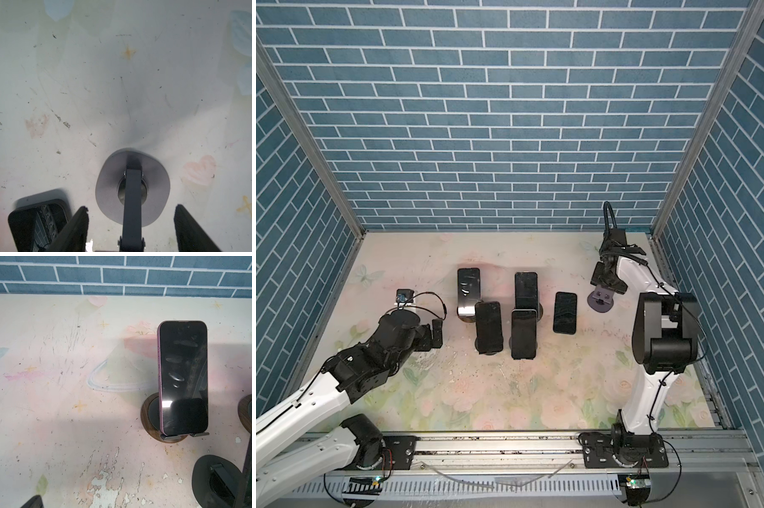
What's the left-right separation from the fingertips to the round wooden stand at (144, 412)? (Unit: meters) Digits only. Count left as positive.
Answer:
-0.043
What's the left-right separation from the fingertips to the pink-edged phone at (182, 376)? (Unit: meters) Digits only. Positive means left.
Answer:
-0.087
In this picture, how far from the camera is the round wooden stand at (144, 412)? (Unit: meters) Digits only.
Answer:
0.297
Distance from the jaw tips to the pink-edged phone at (182, 376) along the approach axis? (Unit: meters) Digits only.
Answer:
0.158
